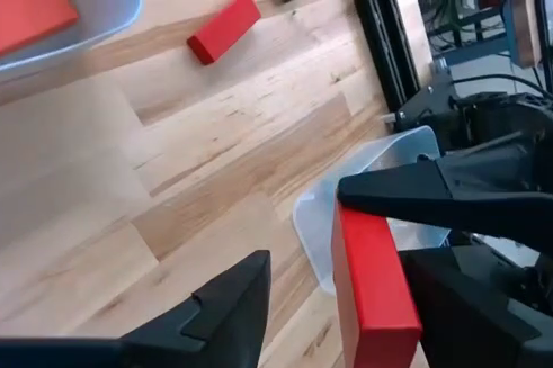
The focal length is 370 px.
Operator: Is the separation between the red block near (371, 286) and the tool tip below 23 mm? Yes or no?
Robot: Yes.
